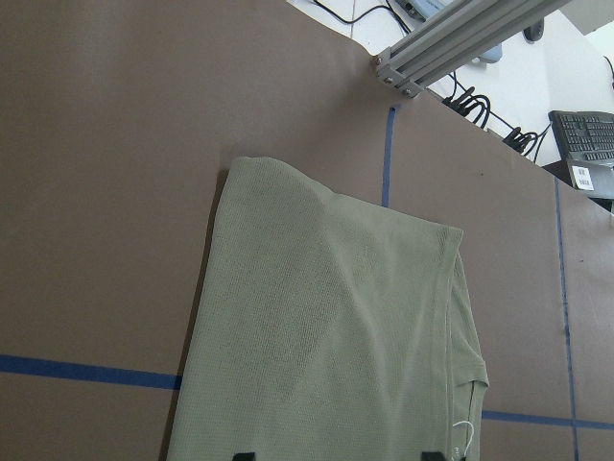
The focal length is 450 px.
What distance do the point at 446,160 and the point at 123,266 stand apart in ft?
1.434

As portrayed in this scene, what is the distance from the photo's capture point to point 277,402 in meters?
0.370

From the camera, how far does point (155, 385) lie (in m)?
0.322

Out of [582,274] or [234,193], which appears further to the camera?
[582,274]

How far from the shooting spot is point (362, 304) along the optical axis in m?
0.452

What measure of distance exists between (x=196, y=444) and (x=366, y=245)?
251 mm

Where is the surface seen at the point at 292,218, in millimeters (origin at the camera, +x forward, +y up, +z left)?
(426, 14, 15)

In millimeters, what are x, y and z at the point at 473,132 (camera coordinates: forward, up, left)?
(653, 148, -243)

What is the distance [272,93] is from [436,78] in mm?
212

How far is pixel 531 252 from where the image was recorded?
0.676 m

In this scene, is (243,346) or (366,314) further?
(366,314)

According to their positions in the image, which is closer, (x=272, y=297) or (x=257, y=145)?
(x=272, y=297)

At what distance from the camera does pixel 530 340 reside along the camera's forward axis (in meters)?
0.622

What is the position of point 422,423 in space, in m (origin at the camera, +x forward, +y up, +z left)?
(0.461, -0.196, -0.119)

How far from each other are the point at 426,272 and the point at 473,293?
0.297ft

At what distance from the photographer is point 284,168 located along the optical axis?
0.424m

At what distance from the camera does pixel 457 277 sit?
1.817ft

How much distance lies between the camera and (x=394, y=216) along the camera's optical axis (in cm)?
51.1

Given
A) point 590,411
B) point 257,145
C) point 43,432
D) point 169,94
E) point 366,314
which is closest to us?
point 43,432

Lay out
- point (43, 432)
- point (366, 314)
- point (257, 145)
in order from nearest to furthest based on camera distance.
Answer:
point (43, 432) → point (257, 145) → point (366, 314)

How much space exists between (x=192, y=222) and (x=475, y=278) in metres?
0.381

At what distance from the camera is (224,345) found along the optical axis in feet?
1.166

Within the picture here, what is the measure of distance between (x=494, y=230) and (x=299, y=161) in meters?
0.332
